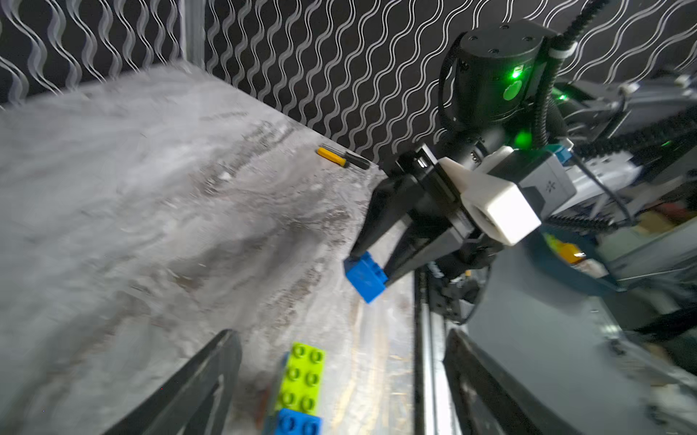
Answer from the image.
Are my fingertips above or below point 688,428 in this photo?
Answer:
Above
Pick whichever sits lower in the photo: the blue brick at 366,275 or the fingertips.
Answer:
The fingertips
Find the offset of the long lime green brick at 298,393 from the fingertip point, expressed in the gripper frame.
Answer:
3.6 centimeters to the left, 12.6 centimeters down and 4.8 centimeters forward
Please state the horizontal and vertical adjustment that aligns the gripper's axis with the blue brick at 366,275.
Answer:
2.0 centimeters to the right and 5.7 centimeters down
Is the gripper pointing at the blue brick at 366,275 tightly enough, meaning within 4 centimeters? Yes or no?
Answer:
No
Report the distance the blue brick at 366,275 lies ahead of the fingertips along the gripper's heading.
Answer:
Approx. 9.9 centimeters
